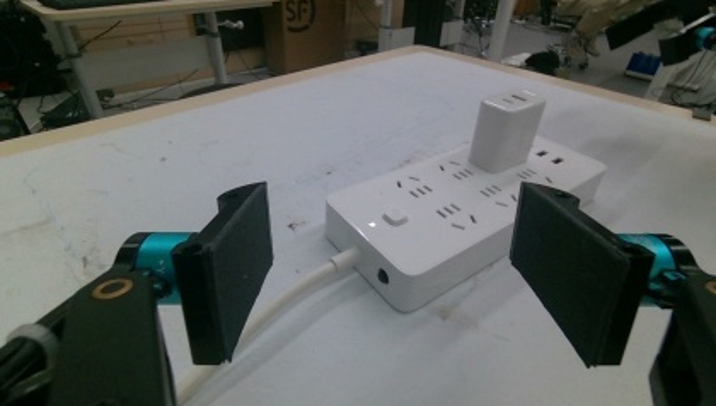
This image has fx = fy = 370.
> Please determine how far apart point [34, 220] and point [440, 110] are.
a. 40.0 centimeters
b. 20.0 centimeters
a. 40.0 centimeters
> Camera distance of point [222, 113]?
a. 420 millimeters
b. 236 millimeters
a. 420 millimeters
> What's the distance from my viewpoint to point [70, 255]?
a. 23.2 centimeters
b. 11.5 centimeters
a. 23.2 centimeters
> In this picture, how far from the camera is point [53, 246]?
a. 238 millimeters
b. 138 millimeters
a. 238 millimeters
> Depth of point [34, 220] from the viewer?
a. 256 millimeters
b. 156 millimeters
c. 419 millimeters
a. 256 millimeters
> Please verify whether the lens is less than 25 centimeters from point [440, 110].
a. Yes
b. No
b. No
